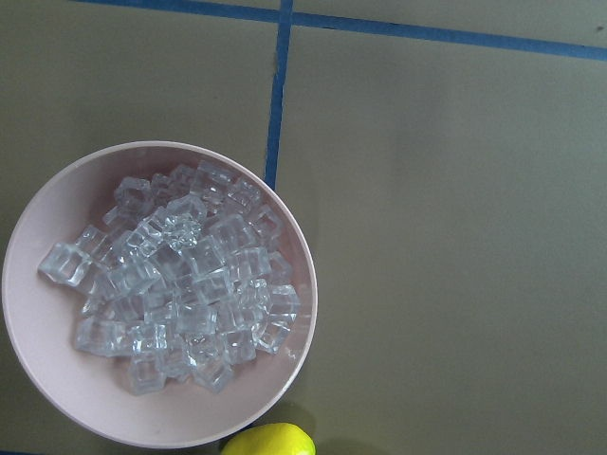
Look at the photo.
- To push the ice seen at (146, 378) toward the lemon seen at (272, 438), should I put my hand on the right or left side of the ice seen at (146, 378), as seen from the camera?
A: right
B: left
- B: left
- Would moving the gripper leftward in the image take it from the ice seen at (146, 378) toward the lemon seen at (272, 438)?
A: yes
B: no
- B: no
